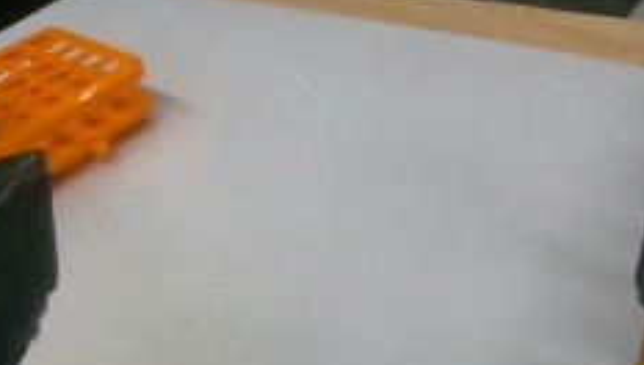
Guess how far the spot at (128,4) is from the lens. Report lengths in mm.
Roughly 572 millimeters
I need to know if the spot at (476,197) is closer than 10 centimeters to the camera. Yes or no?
No
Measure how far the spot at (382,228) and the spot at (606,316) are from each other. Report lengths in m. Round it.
Roughly 0.10 meters
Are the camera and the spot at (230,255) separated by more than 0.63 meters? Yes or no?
No
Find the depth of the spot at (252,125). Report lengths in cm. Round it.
Roughly 39 centimeters
